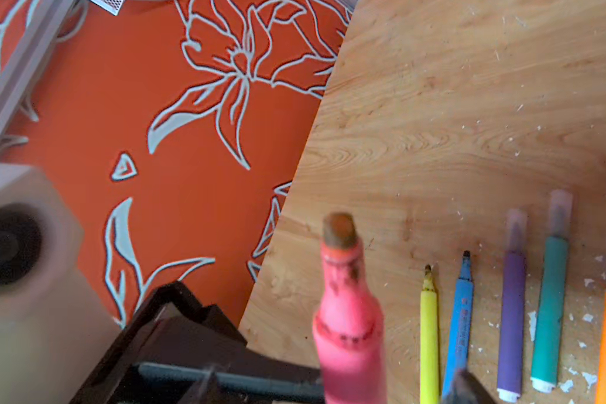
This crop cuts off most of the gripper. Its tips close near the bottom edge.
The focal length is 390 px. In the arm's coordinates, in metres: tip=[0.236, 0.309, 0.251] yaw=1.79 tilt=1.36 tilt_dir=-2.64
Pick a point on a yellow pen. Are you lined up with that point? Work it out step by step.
Yellow pen: pixel (428, 300)
Spot straight below the gripper: (331, 393)
Error right in the image: about -0.135 m, after correcting for the viewing angle (in raw pixels, the point is right of the landing spot)
Error up in the image: about 0.136 m
Image right, in the arm's axes = (cos(yaw), sin(yaw)) = (cos(1.79), sin(1.79)) = (-0.217, 0.976)
Image up, in the arm's axes = (-sin(yaw), cos(yaw)) = (-0.976, -0.217)
Move = error right * image right + error up * image up = -0.135 * (-0.217, 0.976) + 0.136 * (-0.976, -0.217) = (-0.103, -0.161) m
New position = tip + move = (0.236, 0.309) + (-0.103, -0.161) = (0.133, 0.148) m
Distance to move = sqrt((-0.103)^2 + (-0.161)^2) = 0.191 m
Lined up (within 0.02 m)? 0.191 >= 0.02, so no
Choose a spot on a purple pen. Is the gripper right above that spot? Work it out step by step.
Purple pen: pixel (510, 359)
Spot straight below the gripper: (331, 393)
Error right in the image: about -0.074 m, after correcting for the viewing angle (in raw pixels, the point is right of the landing spot)
Error up in the image: about 0.071 m
Image right, in the arm's axes = (cos(yaw), sin(yaw)) = (cos(1.79), sin(1.79)) = (-0.217, 0.976)
Image up, in the arm's axes = (-sin(yaw), cos(yaw)) = (-0.976, -0.217)
Move = error right * image right + error up * image up = -0.074 * (-0.217, 0.976) + 0.071 * (-0.976, -0.217) = (-0.053, -0.088) m
New position = tip + move = (0.236, 0.309) + (-0.053, -0.088) = (0.183, 0.221) m
Distance to move = sqrt((-0.053)^2 + (-0.088)^2) = 0.103 m
Lined up (within 0.02 m)? 0.103 >= 0.02, so no
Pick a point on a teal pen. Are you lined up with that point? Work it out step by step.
Teal pen: pixel (549, 317)
Spot straight below the gripper: (331, 393)
Error right in the image: about -0.037 m, after correcting for the viewing angle (in raw pixels, the point is right of the landing spot)
Error up in the image: about 0.087 m
Image right, in the arm's axes = (cos(yaw), sin(yaw)) = (cos(1.79), sin(1.79)) = (-0.217, 0.976)
Image up, in the arm's axes = (-sin(yaw), cos(yaw)) = (-0.976, -0.217)
Move = error right * image right + error up * image up = -0.037 * (-0.217, 0.976) + 0.087 * (-0.976, -0.217) = (-0.077, -0.055) m
New position = tip + move = (0.236, 0.309) + (-0.077, -0.055) = (0.159, 0.254) m
Distance to move = sqrt((-0.077)^2 + (-0.055)^2) = 0.095 m
Lined up (within 0.02 m)? 0.095 >= 0.02, so no
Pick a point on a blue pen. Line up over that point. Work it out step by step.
Blue pen: pixel (463, 293)
Spot straight below the gripper: (331, 393)
Error right in the image: about -0.098 m, after correcting for the viewing angle (in raw pixels, the point is right of the landing spot)
Error up in the image: about 0.128 m
Image right, in the arm's axes = (cos(yaw), sin(yaw)) = (cos(1.79), sin(1.79)) = (-0.217, 0.976)
Image up, in the arm's axes = (-sin(yaw), cos(yaw)) = (-0.976, -0.217)
Move = error right * image right + error up * image up = -0.098 * (-0.217, 0.976) + 0.128 * (-0.976, -0.217) = (-0.104, -0.123) m
New position = tip + move = (0.236, 0.309) + (-0.104, -0.123) = (0.132, 0.186) m
Distance to move = sqrt((-0.104)^2 + (-0.123)^2) = 0.161 m
Lined up already (within 0.02 m)? 0.161 >= 0.02, so no
